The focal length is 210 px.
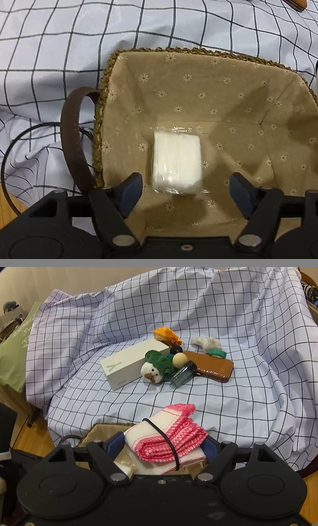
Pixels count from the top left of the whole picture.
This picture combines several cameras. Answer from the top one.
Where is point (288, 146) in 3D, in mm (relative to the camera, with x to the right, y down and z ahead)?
(160, 22, 232)

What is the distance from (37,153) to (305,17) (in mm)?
424

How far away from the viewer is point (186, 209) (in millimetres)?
219

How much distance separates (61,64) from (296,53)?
11.30 inches

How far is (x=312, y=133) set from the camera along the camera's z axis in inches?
7.94

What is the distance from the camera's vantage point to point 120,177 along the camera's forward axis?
0.544ft

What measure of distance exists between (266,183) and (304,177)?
0.05 metres

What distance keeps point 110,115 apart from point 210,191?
0.14 meters

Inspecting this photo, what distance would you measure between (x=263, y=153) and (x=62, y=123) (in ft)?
0.80

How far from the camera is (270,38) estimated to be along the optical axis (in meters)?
0.22

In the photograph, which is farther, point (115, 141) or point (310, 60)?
point (310, 60)

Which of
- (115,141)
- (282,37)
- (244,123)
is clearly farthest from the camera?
(244,123)

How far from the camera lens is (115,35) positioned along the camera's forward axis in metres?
0.19

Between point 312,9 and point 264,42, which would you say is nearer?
point 264,42

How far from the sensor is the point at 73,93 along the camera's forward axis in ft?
0.43

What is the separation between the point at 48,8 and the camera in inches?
7.51

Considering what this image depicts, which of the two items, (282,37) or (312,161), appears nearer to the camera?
(312,161)

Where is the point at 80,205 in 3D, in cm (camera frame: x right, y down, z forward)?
(-3.8, 3.6, 9.3)

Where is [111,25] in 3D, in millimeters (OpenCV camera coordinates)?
(-50, -102, 192)

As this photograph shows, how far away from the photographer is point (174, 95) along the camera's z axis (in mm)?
233

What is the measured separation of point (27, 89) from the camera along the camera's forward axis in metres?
0.18

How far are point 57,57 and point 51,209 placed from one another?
0.15 metres

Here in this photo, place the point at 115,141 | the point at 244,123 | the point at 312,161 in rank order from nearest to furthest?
the point at 115,141
the point at 312,161
the point at 244,123
